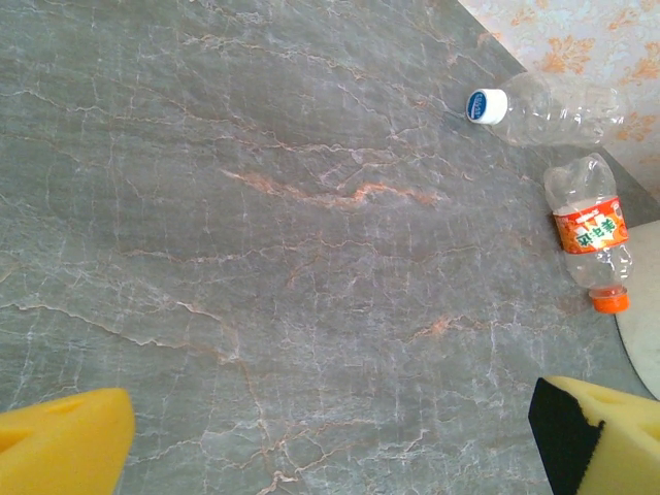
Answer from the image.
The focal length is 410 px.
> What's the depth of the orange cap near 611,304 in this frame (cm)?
About 40.2 centimeters.
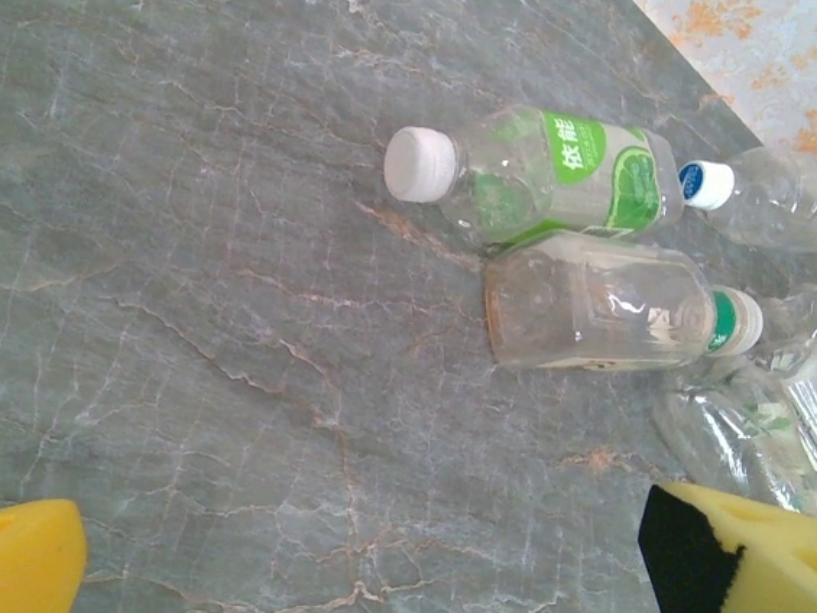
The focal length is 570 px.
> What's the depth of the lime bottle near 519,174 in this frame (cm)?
About 24.8 centimeters.
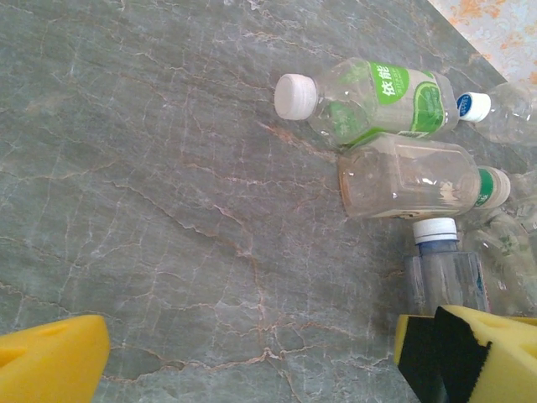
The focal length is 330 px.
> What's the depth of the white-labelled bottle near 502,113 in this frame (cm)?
About 35.4 centimeters.
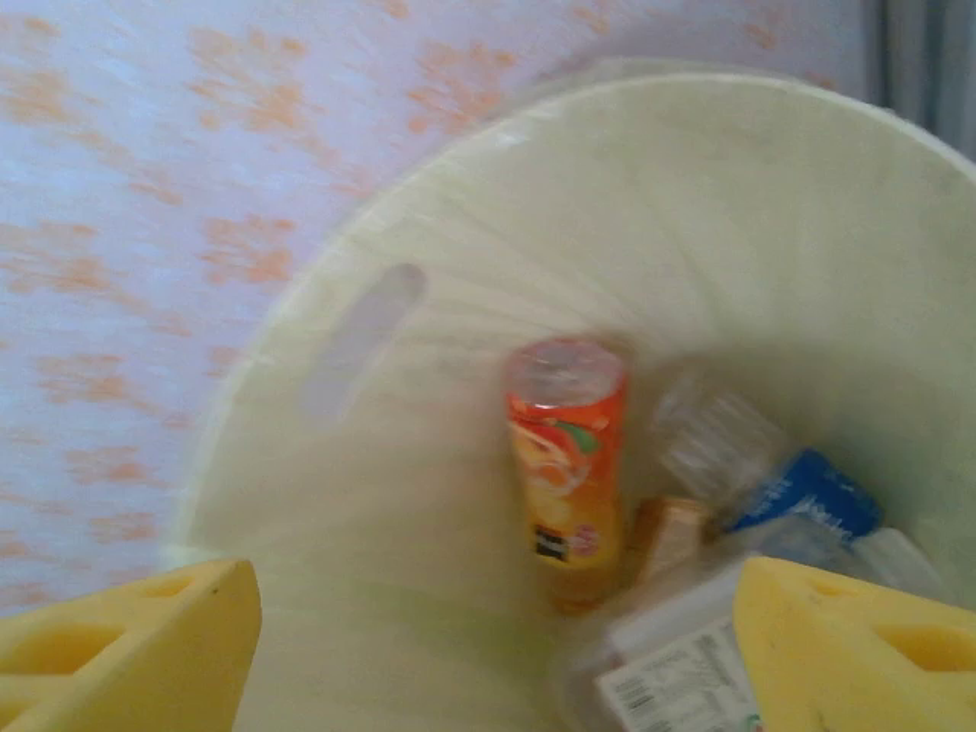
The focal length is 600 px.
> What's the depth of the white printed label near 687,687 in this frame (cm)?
About 24.9 centimeters.
